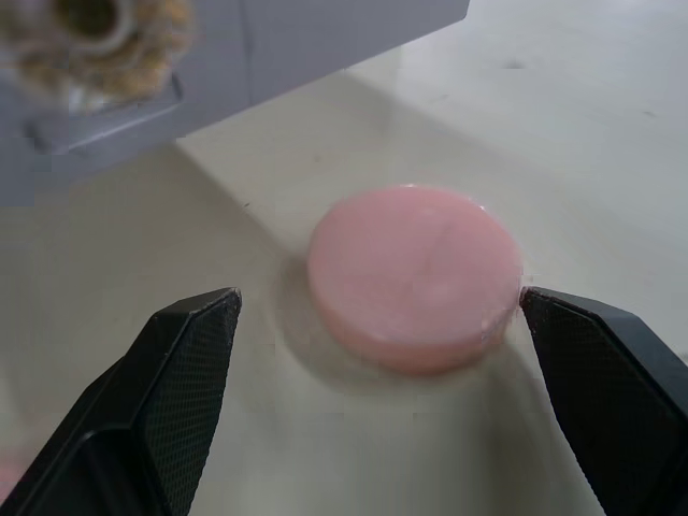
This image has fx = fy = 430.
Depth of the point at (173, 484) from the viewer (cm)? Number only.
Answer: 6.5
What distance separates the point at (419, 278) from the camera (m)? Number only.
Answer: 0.099
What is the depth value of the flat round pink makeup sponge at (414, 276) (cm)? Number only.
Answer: 9.9
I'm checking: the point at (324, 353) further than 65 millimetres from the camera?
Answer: Yes.
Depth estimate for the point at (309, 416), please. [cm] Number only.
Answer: 9.1
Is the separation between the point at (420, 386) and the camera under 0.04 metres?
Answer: No.
